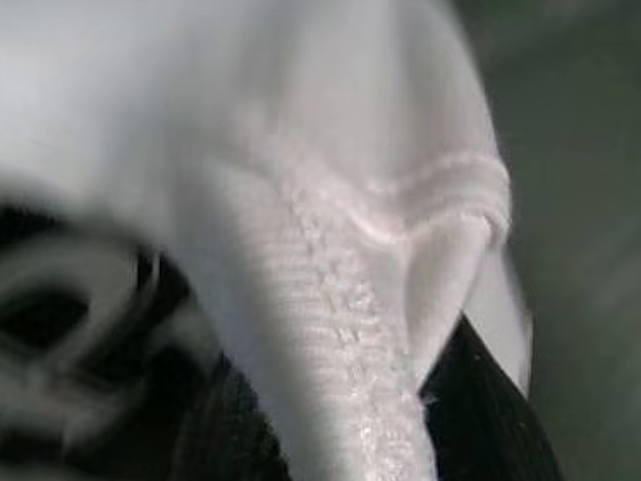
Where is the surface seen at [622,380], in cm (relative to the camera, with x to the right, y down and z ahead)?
(16.5, 7.6, 39.2)

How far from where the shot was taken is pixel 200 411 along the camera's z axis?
0.221 feet

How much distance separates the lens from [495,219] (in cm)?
8.6

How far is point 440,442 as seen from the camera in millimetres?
65

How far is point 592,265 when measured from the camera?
0.410 metres

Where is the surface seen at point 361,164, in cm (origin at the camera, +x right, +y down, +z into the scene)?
(0.5, -1.0, 8.8)

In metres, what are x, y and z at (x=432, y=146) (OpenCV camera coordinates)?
(0.015, -0.012, 0.092)

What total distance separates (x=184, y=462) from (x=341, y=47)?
0.071m

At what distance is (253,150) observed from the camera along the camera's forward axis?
0.271 feet

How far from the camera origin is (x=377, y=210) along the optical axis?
0.081m

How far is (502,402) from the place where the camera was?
6.9 centimetres

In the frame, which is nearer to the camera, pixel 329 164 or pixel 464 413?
pixel 464 413

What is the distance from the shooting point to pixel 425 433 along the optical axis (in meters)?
0.064

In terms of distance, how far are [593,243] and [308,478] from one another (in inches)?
15.36

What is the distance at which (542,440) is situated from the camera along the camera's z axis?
0.070 m

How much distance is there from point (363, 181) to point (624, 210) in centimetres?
38.6

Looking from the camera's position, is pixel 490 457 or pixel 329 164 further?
pixel 329 164
